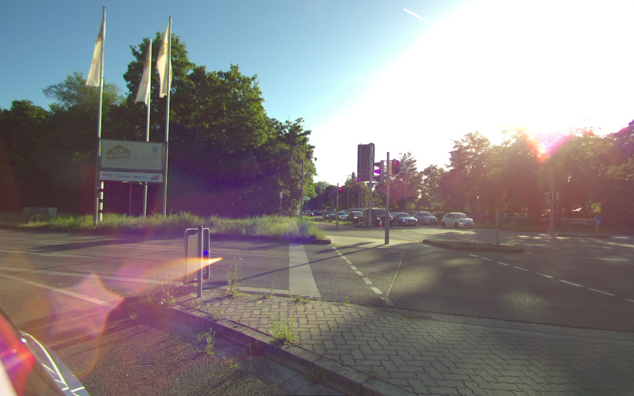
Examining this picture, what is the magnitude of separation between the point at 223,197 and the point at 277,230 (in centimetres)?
2514

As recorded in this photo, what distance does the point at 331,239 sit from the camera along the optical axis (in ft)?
47.0

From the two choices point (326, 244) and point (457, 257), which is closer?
point (457, 257)

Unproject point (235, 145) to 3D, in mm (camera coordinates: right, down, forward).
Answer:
(-8024, -5197, 34347)

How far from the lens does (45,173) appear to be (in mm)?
41013

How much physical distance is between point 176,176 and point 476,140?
68.3m

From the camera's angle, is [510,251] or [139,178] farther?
[139,178]

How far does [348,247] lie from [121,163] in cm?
1296

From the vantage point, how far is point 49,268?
7.57m

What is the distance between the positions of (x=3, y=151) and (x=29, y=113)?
15.1 metres

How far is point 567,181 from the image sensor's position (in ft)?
137

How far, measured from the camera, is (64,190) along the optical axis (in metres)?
37.4

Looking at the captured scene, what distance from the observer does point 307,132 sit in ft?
151

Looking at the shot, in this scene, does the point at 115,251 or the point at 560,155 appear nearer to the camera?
the point at 115,251

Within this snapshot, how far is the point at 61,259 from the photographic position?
29.1ft

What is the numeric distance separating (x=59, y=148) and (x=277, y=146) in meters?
26.1

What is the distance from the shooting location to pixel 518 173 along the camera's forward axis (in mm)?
43639

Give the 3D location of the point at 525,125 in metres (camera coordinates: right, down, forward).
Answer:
(31.29, -10.13, 48.38)

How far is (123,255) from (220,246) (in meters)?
3.01

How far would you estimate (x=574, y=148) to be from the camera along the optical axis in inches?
1724

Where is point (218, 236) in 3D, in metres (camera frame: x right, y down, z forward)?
(-3.93, 1.63, 13.87)

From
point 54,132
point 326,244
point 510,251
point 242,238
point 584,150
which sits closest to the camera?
point 510,251

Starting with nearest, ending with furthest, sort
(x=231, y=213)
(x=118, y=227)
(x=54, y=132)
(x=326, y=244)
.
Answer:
(x=326, y=244)
(x=118, y=227)
(x=231, y=213)
(x=54, y=132)
